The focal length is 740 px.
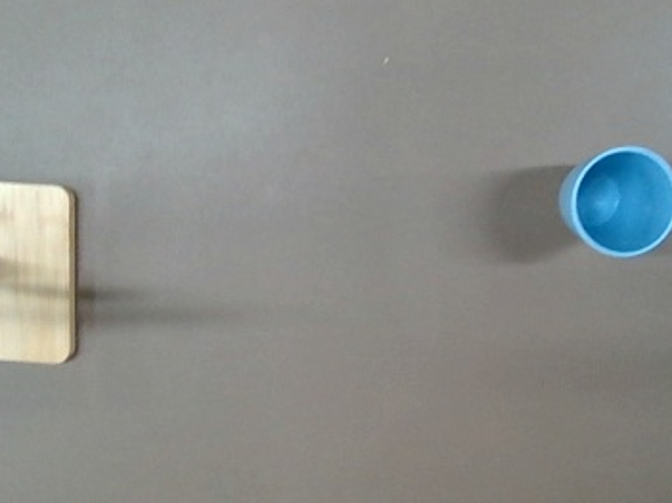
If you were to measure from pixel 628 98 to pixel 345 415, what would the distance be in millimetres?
373

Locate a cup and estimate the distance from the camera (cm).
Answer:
[623, 205], 61.9 cm

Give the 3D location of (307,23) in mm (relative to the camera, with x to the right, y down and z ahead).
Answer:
(-23, -193, 639)

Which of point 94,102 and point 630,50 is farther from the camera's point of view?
point 94,102

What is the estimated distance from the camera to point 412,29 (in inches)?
24.87

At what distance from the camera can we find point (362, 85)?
64.0 cm

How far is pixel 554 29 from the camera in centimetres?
62.1

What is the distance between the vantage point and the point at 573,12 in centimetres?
61.8

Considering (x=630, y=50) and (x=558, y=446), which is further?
(x=558, y=446)

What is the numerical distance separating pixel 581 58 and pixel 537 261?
0.176 metres

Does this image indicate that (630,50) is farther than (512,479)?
No

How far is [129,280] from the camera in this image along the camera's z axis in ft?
2.222

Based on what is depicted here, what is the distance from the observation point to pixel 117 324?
682 millimetres

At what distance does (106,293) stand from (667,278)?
0.499 m

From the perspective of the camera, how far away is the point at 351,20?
635 mm

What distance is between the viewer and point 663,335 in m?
0.638

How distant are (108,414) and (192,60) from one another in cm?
32.9

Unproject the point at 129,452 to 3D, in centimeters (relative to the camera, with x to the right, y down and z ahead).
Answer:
(-19.1, 18.7, 69.4)
